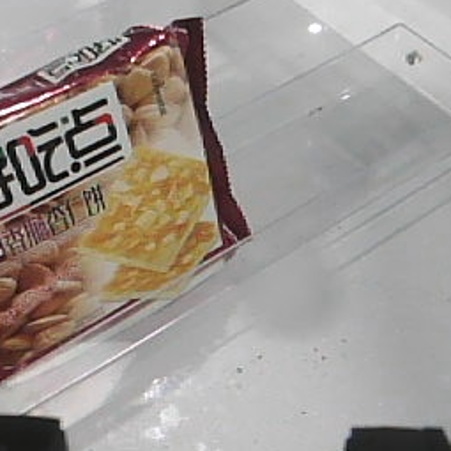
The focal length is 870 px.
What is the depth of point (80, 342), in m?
0.388
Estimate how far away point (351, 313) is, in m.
0.426
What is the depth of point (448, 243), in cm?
45.5
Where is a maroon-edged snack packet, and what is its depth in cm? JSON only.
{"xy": [64, 202], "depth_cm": 35.1}
